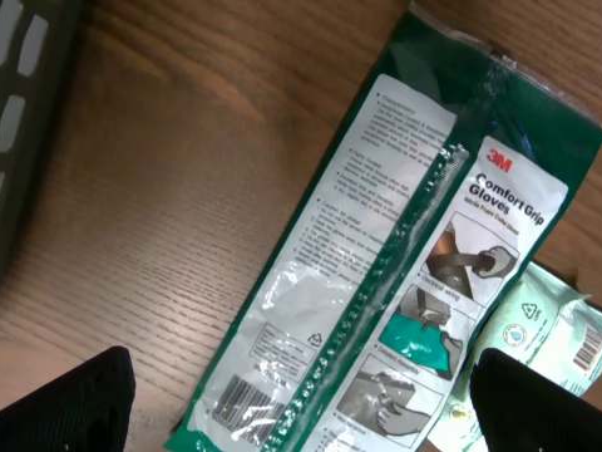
**What distance lies between the green glove packet located at column 399, row 251 and the tips of the gripper? Reply in plain English.**
Straight-line range from the fingertips to the green glove packet located at column 399, row 251: 15.1 cm.

**Would you say the small pale packet located at column 542, row 333 is left or right of the gripper? Use a full sentence.**
With the gripper as reference, the small pale packet located at column 542, row 333 sits to the right.

**Robot, how far forward along the approach axis is the small pale packet located at column 542, row 333 from your fingertips? Use a full sentence.**
Measured along the approach axis, the fingertips are short of the small pale packet located at column 542, row 333 by 11.5 cm.

